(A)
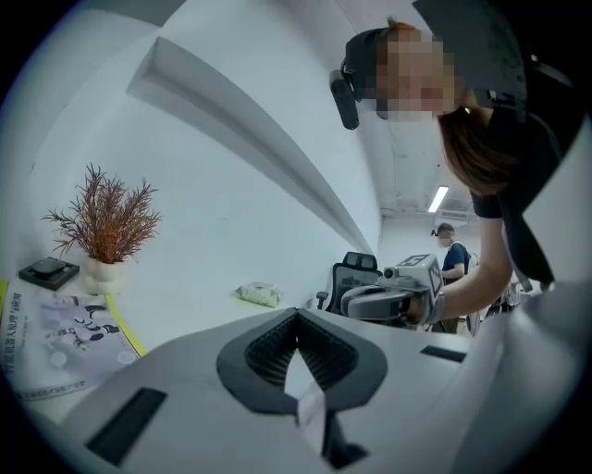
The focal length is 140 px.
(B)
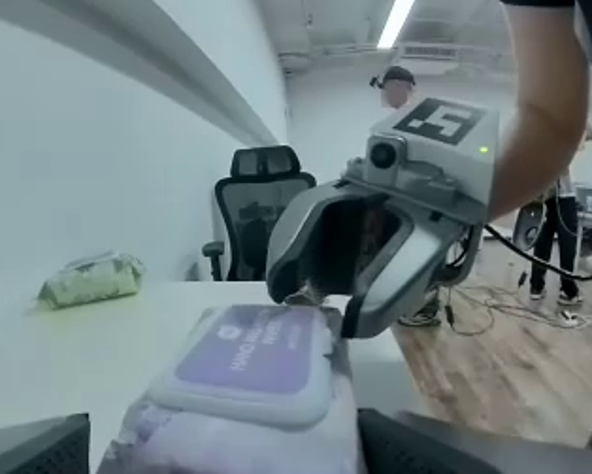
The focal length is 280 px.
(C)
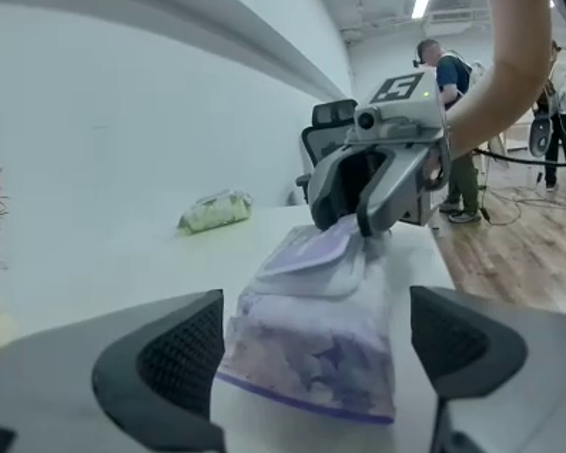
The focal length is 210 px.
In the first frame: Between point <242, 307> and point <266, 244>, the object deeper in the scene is point <266, 244>.
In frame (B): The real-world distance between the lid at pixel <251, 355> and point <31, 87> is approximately 71.4 cm.
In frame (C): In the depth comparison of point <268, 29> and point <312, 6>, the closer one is point <268, 29>.
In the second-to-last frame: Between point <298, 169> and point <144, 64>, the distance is 87.4 cm.
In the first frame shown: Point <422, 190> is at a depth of 268.9 cm.
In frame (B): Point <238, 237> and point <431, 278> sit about 134.5 cm from each other.
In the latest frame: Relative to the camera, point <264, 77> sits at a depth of 103.1 cm.
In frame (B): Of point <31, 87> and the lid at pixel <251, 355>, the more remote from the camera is point <31, 87>.
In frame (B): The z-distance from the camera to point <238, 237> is 144.0 cm.
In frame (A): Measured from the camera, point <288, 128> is 56.7 cm away.
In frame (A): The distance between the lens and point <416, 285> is 16.7 cm.
